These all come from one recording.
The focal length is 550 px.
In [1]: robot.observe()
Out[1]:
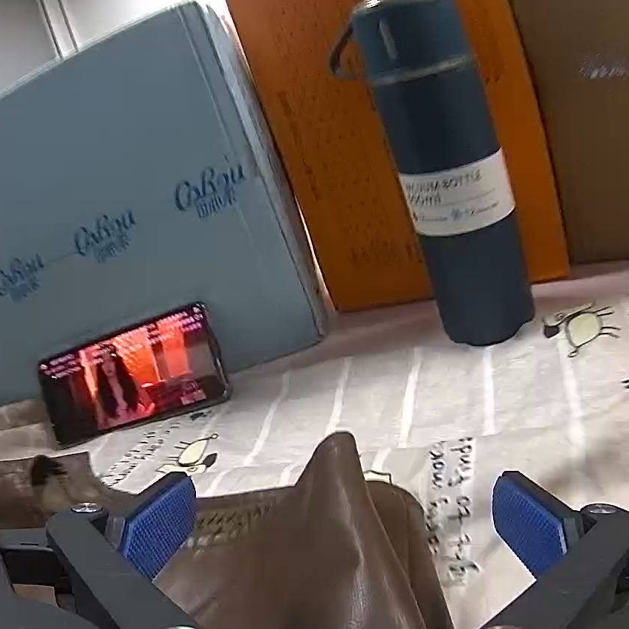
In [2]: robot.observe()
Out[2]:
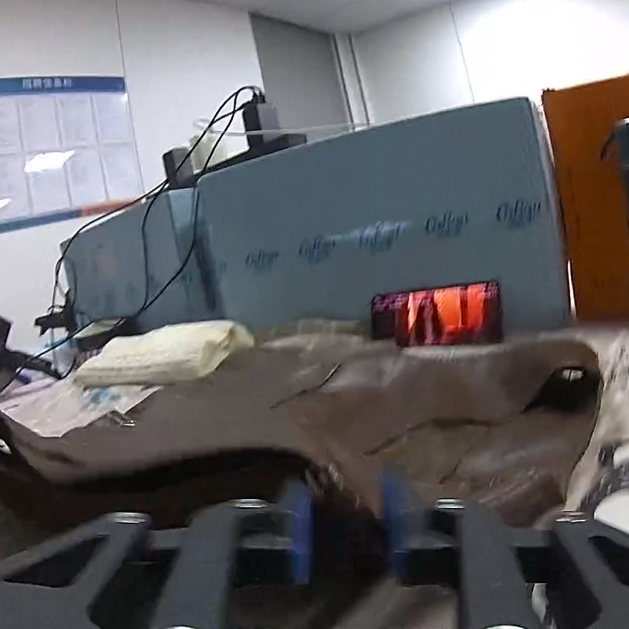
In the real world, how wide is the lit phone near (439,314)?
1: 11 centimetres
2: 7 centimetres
2: 7 centimetres

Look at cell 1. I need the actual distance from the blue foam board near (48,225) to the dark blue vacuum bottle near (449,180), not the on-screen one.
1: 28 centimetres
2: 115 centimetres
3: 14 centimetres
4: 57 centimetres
1: 28 centimetres

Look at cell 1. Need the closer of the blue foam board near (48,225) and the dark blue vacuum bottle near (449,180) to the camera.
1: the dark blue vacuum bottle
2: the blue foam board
1: the dark blue vacuum bottle

